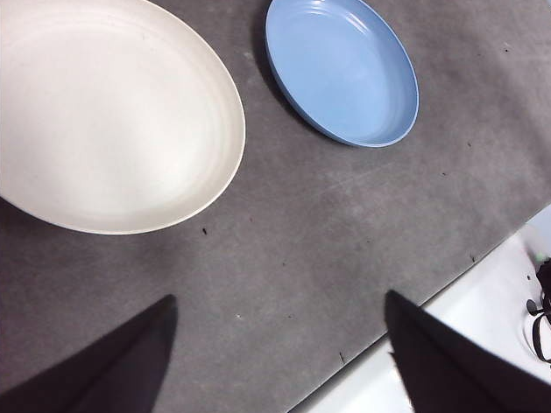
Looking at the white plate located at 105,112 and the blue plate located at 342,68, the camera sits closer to the white plate.
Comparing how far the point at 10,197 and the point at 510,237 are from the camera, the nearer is the point at 10,197.
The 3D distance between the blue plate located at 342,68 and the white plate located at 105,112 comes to 26.7 cm.
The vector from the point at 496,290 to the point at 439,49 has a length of 34.4 cm.
